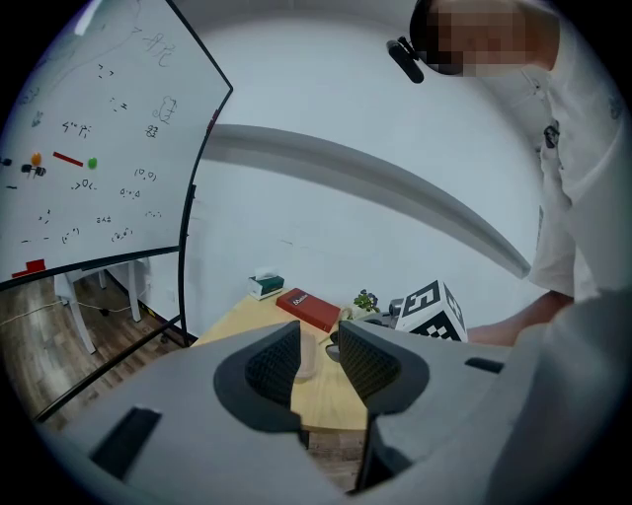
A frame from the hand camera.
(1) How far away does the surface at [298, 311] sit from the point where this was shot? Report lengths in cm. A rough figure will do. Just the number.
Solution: 56
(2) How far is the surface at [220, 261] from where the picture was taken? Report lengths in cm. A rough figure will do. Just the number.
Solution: 76
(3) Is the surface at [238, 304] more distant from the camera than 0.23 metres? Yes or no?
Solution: Yes
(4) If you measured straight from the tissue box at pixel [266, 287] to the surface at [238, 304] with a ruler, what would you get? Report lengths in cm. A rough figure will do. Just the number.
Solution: 13
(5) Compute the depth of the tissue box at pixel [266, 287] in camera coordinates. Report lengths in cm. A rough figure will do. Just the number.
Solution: 59
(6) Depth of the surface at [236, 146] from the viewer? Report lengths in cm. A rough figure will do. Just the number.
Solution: 67
